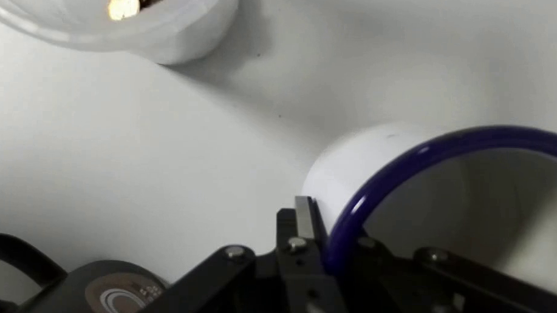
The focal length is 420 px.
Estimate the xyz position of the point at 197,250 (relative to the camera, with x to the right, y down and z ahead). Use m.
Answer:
(-0.050, 0.058, 0.250)

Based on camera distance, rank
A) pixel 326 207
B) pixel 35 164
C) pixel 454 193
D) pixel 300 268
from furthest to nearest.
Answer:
pixel 35 164
pixel 454 193
pixel 326 207
pixel 300 268

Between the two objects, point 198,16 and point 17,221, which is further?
point 17,221

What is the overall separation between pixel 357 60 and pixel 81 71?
0.540 ft

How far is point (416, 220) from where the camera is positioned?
212mm

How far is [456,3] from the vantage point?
0.828ft

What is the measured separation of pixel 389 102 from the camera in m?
0.252

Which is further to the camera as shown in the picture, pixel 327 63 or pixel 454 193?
pixel 327 63

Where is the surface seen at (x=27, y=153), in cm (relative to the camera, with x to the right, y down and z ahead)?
(-15.6, -0.2, 24.3)

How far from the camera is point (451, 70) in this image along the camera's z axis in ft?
0.831

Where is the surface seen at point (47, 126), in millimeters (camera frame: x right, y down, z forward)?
(-143, -19, 243)

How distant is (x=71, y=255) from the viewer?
0.246 metres

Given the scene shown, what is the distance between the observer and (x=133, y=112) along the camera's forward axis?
0.805 feet

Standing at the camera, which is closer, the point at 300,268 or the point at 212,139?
the point at 300,268

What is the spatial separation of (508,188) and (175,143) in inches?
6.70

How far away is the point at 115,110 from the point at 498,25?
22.7cm

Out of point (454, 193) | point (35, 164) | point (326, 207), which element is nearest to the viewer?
point (326, 207)

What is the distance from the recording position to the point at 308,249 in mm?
128

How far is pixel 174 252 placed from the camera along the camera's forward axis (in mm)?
249

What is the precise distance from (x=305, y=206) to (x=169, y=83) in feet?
0.418

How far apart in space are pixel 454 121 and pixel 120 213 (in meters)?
0.206

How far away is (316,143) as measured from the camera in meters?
0.251

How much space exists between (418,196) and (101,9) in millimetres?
207
